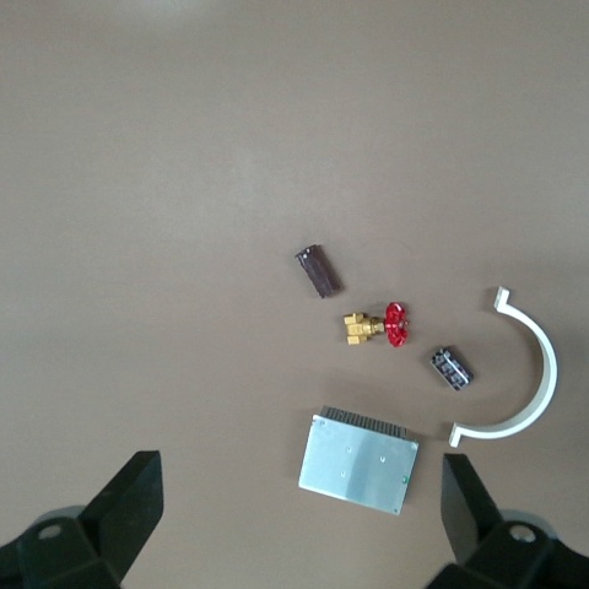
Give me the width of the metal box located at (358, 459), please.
Looks like 12.9 cm.
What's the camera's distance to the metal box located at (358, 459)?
Roughly 57.3 cm.
